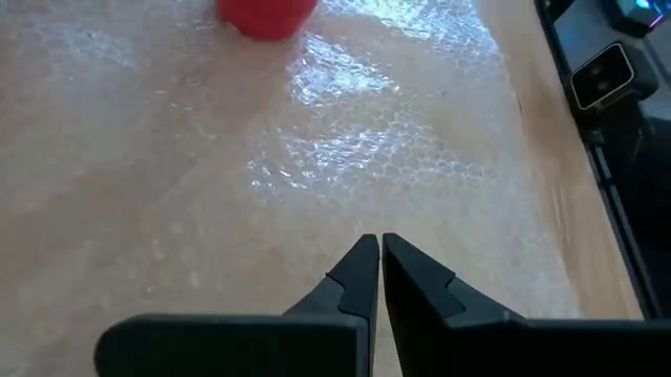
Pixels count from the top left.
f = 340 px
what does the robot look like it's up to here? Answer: it seems to be hovering over the table with nothing in its gripper, though the exact task isn't clear.
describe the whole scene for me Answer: a black two-fingered gripper points out over a wooden-looking surface covered with shiny, clear bubble wrap. something red and rounded is partly in view at the top edge. off to the right, past the edge of the surface, there's some dark equipment.
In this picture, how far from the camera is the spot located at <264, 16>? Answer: 0.212 meters.
